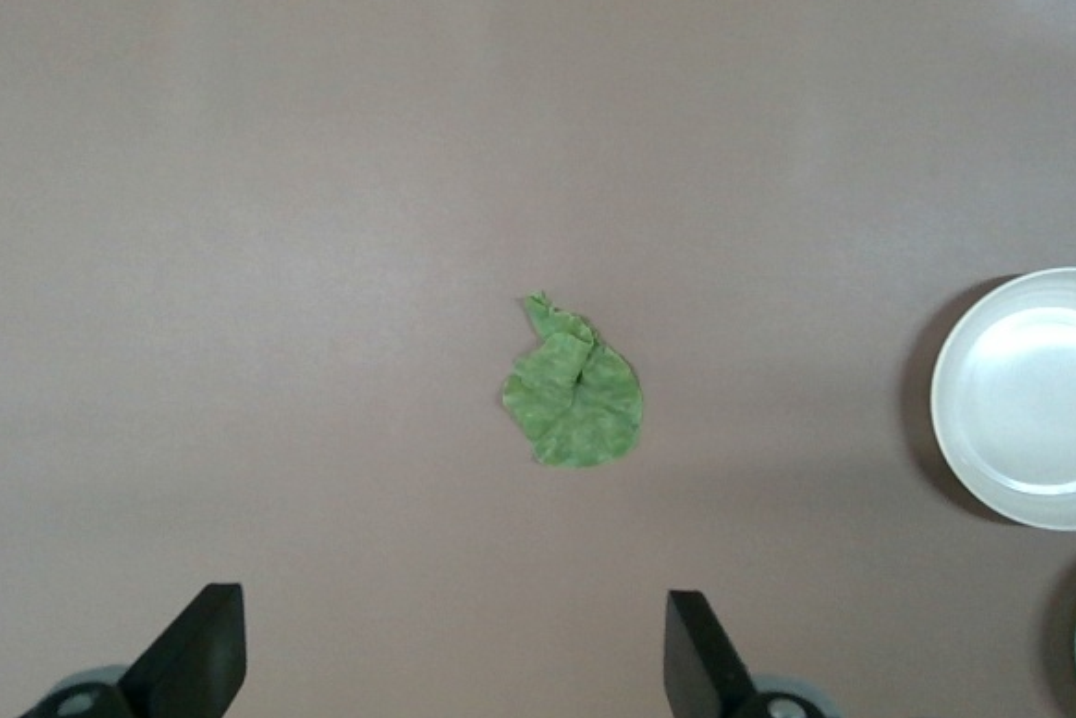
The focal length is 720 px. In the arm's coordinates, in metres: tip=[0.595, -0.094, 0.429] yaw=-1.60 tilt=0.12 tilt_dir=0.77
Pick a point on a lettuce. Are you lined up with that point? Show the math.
Lettuce: pixel (574, 400)
Spot straight below the gripper: (536, 427)
Offset right in the image ≈ 0.031 m
Offset up in the image ≈ 0.022 m
Image right, in the arm's axes = (cos(yaw), sin(yaw)) = (cos(-1.60), sin(-1.60)) = (-0.029, -1.000)
Image up, in the arm's axes = (-sin(yaw), cos(yaw)) = (1.000, -0.029)
Move = offset right · image right + offset up · image up = 0.031 · (-0.029, -1.000) + 0.022 · (1.000, -0.029) = (0.021, -0.032) m
New position = tip + move = (0.595, -0.094) + (0.021, -0.032) = (0.616, -0.126) m
Length of the move = √(0.021² + (-0.032)²) = 0.038 m
Lined up (within 0.02 m)? 0.038 ≥ 0.02, so no
